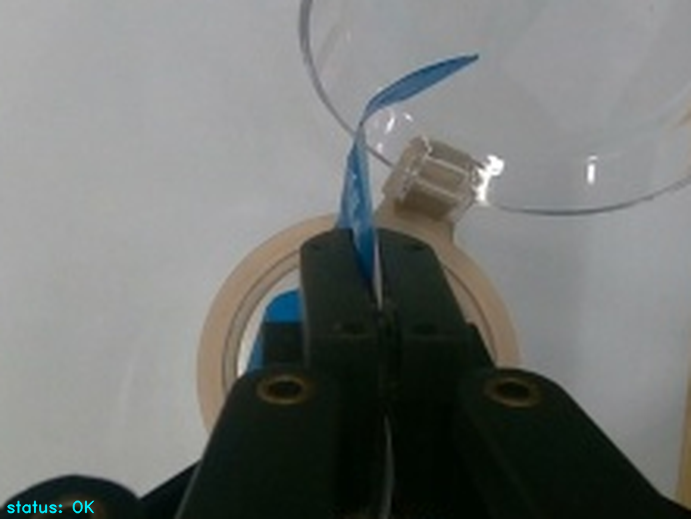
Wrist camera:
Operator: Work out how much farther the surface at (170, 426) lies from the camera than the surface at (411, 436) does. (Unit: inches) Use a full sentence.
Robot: Along the viewing axis, the surface at (170, 426) lies beyond the surface at (411, 436) by 6.2 inches.
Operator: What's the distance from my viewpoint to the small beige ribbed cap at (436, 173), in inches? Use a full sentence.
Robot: Seen from the camera, the small beige ribbed cap at (436, 173) lies at a depth of 6.5 inches.
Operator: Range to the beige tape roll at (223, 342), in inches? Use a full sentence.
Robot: The image puts the beige tape roll at (223, 342) at a depth of 6.4 inches.
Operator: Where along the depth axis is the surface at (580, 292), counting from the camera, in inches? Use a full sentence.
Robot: Along the camera's viewing axis, the surface at (580, 292) is 10.9 inches out.
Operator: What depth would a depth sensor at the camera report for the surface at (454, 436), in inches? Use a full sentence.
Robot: The estimated depth of the surface at (454, 436) from the camera is 3.0 inches.
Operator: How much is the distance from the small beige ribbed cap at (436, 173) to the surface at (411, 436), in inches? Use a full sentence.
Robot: A string stretched from the small beige ribbed cap at (436, 173) to the surface at (411, 436) would measure 3.6 inches.
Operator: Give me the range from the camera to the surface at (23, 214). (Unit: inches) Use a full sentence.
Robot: In this image, the depth of the surface at (23, 214) is roughly 10.0 inches.
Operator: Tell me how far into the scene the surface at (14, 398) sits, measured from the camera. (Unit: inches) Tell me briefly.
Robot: The surface at (14, 398) is at a depth of 9.5 inches.
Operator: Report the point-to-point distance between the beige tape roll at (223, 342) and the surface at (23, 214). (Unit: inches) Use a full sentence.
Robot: The direct distance between the beige tape roll at (223, 342) and the surface at (23, 214) works out to 5.4 inches.
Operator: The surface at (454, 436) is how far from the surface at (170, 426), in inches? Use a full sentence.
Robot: The surface at (454, 436) lies at a distance from the surface at (170, 426) of about 7.4 inches.
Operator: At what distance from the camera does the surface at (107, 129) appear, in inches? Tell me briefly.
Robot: The surface at (107, 129) sits 10.5 inches from the camera.
